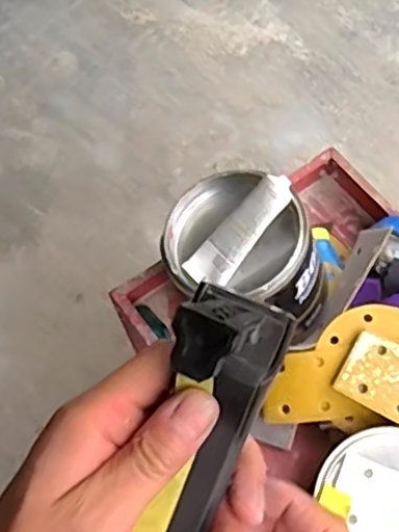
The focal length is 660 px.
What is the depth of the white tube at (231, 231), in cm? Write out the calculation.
Endpoints: (290, 182), (196, 285)
Actual size ~ 14.0 cm
Size in the image = sqrt((290 - 196)**2 + (285 - 182)**2) = 139 px
Distance = focal length * actual size / size in the image = 660 * 14.0 / 139 = 66.5 cm
